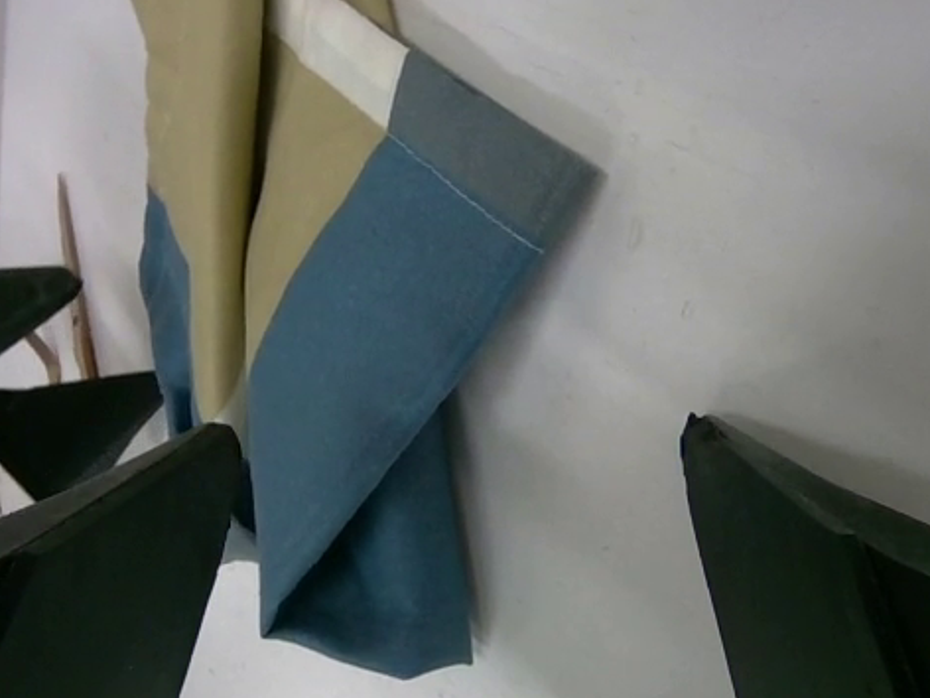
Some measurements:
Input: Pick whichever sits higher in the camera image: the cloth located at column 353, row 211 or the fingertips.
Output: the cloth located at column 353, row 211
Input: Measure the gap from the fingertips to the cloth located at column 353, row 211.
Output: 7.9 centimetres
